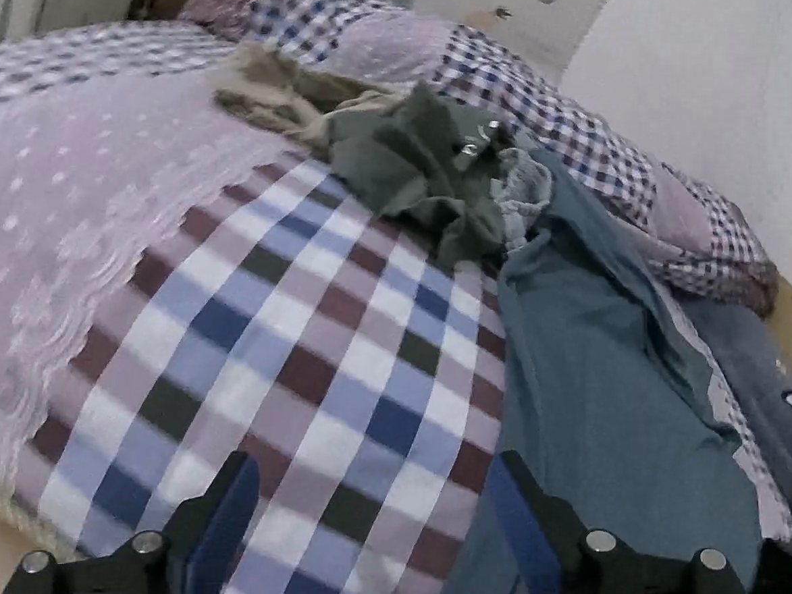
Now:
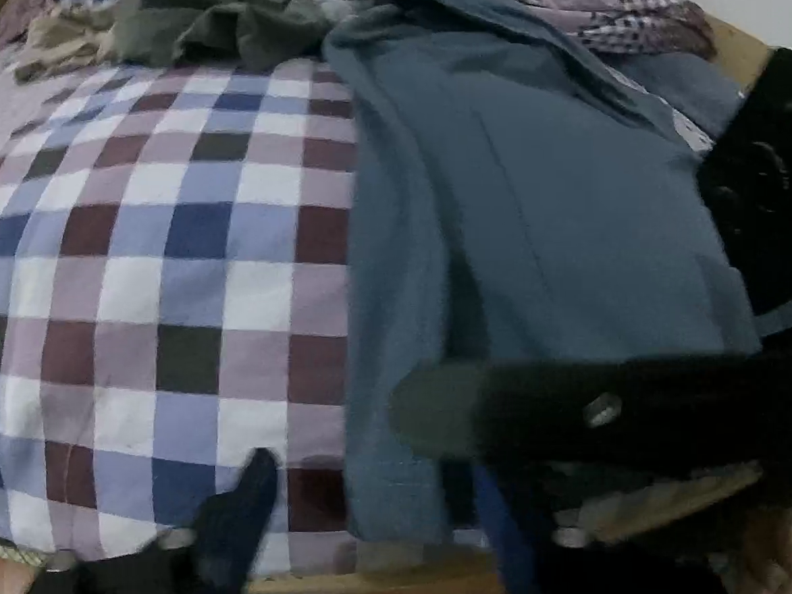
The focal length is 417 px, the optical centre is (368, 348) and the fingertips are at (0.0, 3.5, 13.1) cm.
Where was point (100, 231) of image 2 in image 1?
[318, 384]
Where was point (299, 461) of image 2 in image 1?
out of view
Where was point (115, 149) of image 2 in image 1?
[336, 301]
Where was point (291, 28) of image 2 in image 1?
[484, 242]
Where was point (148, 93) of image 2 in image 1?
[361, 242]
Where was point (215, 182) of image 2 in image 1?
[412, 389]
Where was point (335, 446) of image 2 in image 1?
out of view
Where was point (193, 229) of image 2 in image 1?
[390, 424]
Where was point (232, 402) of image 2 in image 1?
[370, 552]
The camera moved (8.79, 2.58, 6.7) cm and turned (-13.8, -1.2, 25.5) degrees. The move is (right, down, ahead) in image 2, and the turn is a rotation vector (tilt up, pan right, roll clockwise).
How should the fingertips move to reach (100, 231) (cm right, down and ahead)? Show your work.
In image 1: (318, 384)
Lens distortion: too large to triangulate
Depth ≈ 14.2 cm
Right of the camera ≈ -11.1 cm
Down from the camera ≈ -4.8 cm
From the fingertips = (right, down, depth) − fingertips = (-11.1, -4.8, 14.2) − (0.0, 3.5, 13.1) = (-11.1, -8.3, 1.1) cm
Between the fingers? no
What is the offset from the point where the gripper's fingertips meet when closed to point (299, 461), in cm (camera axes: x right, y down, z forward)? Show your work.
In image 1: out of view, so can't triangulate
Depth ≈ 14.1 cm
Right of the camera ≈ -2.4 cm
Down from the camera ≈ 4.0 cm
From the fingertips = (right, down, depth) − fingertips = (-2.4, 4.0, 14.1) − (0.0, 3.5, 13.1) = (-2.4, 0.5, 1.0) cm
Between the fingers? maybe
